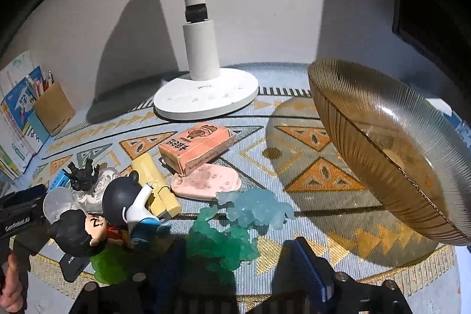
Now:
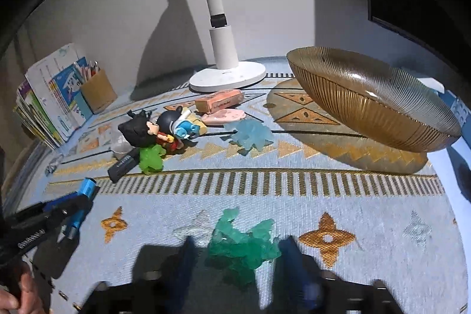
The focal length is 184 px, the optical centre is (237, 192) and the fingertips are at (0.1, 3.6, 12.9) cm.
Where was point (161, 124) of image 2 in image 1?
[110, 207]
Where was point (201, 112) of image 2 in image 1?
[170, 167]
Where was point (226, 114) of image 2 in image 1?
[209, 181]
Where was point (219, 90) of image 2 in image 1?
[195, 121]
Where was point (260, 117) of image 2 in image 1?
[263, 180]
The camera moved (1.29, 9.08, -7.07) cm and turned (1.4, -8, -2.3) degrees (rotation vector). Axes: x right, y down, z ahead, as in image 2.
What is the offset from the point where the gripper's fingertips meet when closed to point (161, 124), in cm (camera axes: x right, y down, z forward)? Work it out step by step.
In image 1: (110, 207)
Lens distortion: too large to triangulate
Depth by eye ≈ 19.1 cm
Right of the camera ≈ -9.0 cm
Down from the camera ≈ -8.0 cm
From the fingertips = (right, down, depth) − fingertips = (-9.0, -8.0, 19.1) − (0.1, 3.6, 12.9) = (-9.1, -11.6, 6.2) cm
Between the fingers? no
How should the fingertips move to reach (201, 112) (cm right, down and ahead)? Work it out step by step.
In image 1: (170, 167)
Lens distortion: too large to triangulate
Depth by eye ≈ 23.4 cm
Right of the camera ≈ -5.0 cm
Down from the camera ≈ -11.2 cm
From the fingertips = (right, down, depth) − fingertips = (-5.0, -11.2, 23.4) − (0.1, 3.6, 12.9) = (-5.1, -14.8, 10.5) cm
Between the fingers? no
